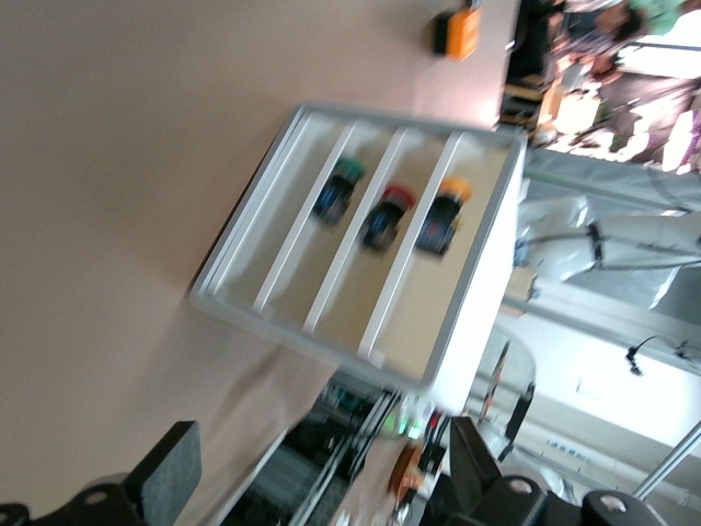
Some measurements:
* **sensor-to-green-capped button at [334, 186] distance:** 0.486 meters.
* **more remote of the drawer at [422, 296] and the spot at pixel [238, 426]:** The spot at pixel [238, 426].
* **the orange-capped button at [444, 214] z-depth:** 0.427 meters.
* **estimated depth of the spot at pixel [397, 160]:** 0.487 meters.
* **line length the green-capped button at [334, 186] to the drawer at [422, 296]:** 0.167 meters.
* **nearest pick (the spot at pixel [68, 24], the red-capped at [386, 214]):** The spot at pixel [68, 24].
